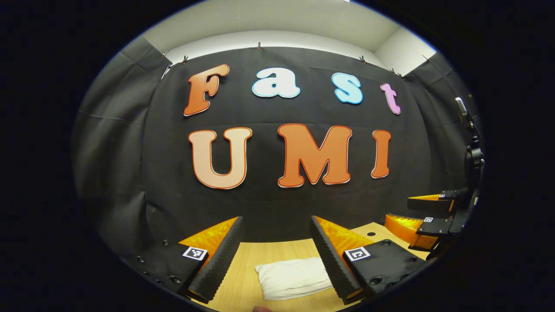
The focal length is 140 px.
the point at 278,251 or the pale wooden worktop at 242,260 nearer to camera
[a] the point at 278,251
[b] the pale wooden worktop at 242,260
b
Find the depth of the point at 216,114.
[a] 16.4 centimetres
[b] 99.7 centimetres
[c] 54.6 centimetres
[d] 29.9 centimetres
c
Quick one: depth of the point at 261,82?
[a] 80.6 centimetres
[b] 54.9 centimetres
b
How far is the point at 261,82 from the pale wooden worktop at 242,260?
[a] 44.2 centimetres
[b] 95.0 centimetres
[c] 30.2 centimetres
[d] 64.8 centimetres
b
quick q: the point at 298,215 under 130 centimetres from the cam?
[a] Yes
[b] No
a
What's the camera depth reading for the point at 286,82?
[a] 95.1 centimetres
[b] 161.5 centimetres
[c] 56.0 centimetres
c
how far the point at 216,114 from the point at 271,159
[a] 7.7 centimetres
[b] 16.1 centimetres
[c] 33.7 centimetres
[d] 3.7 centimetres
c
